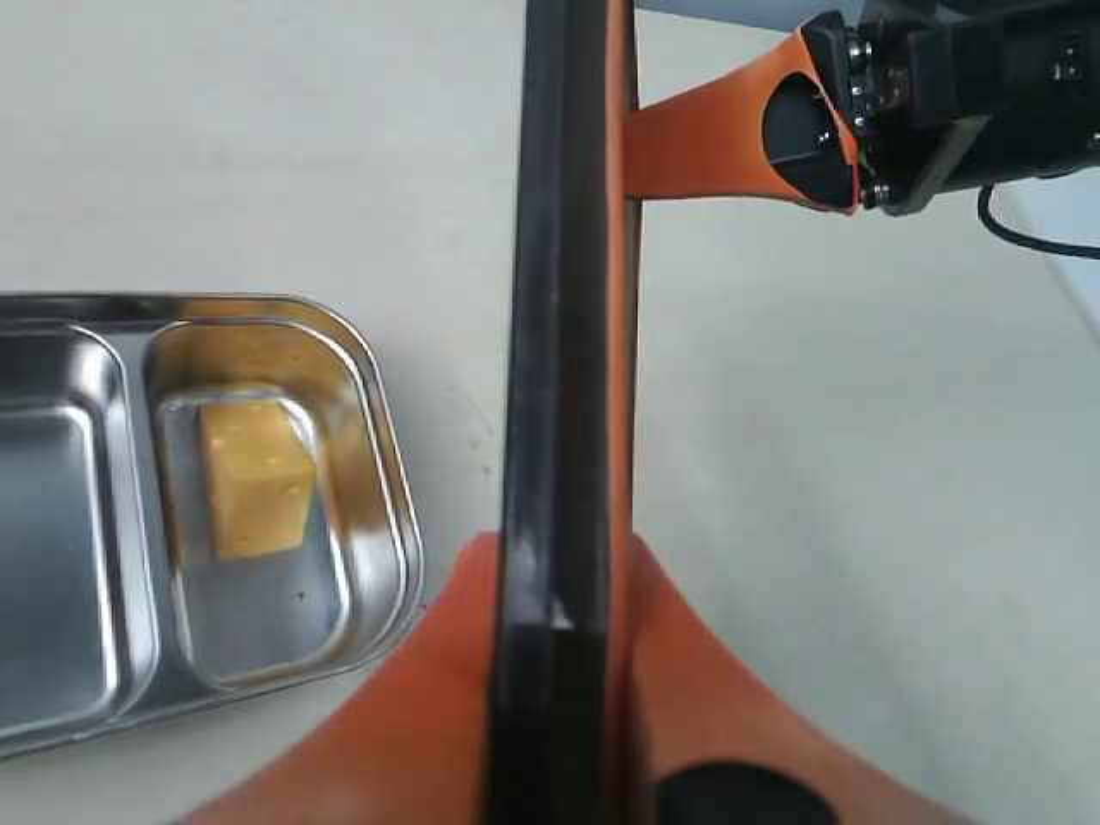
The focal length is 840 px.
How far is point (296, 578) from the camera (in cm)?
35.5
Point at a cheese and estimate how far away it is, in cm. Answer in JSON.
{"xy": [260, 480], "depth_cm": 32.3}
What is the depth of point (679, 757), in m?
0.067
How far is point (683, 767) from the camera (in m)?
0.065
